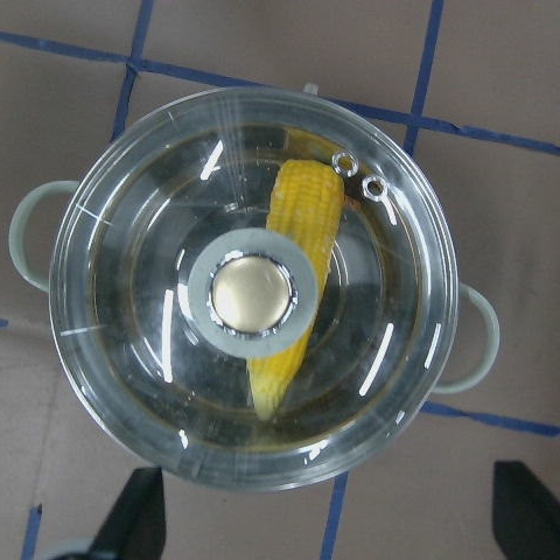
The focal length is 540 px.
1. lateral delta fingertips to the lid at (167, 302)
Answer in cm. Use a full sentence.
The side-to-side move that centers the gripper on the lid at (167, 302) is 10.2 centimeters left.
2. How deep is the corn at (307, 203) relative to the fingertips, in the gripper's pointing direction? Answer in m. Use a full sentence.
Ignoring sideways offset, the corn at (307, 203) is ahead of the fingertips along the approach axis by 0.206 meters.
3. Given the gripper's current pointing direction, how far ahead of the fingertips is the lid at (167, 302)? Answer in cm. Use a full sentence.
The remaining forward travel before the fingers are even with the lid at (167, 302) is 25.5 centimeters.
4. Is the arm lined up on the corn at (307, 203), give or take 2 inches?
nope
